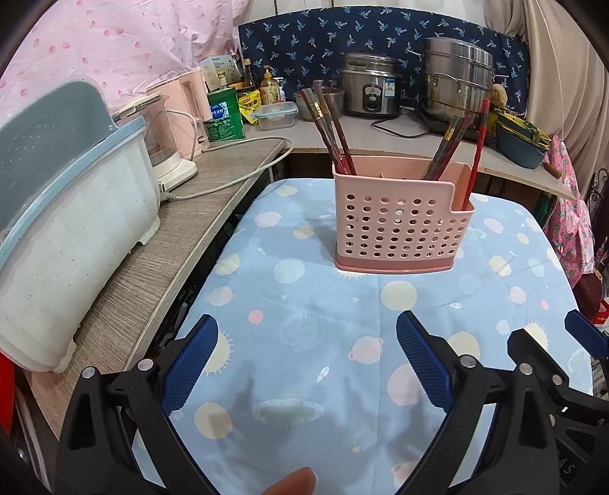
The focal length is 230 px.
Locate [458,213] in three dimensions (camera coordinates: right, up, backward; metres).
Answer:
(0.184, 0.040, -0.236)

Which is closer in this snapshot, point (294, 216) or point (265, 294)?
point (265, 294)

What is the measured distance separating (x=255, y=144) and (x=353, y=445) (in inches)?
25.12

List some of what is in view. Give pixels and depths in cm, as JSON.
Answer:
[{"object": "rice cooker", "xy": [369, 87], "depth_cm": 66.3}, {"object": "blue planet-print tablecloth", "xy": [305, 304], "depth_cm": 29.5}, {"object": "cabled kettle", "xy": [168, 144], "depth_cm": 46.1}, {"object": "pink perforated utensil holder", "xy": [403, 224], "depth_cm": 25.8}]

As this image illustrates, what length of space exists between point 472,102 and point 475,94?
0.112 feet

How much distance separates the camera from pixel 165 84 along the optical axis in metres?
0.406

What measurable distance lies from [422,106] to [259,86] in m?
0.687

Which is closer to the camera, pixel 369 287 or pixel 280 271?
pixel 369 287

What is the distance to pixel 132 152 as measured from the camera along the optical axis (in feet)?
0.763

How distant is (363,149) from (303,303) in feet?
1.439

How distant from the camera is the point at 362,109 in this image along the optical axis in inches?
28.91

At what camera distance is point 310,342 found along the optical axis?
258 millimetres

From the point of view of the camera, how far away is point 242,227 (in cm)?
41.8

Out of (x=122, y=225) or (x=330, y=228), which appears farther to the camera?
(x=330, y=228)

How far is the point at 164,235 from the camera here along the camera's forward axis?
0.331 metres

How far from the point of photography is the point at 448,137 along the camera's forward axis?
22.5 cm

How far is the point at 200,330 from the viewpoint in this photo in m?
0.093

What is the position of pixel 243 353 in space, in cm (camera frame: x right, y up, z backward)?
(-7.5, -12.8, -25.3)
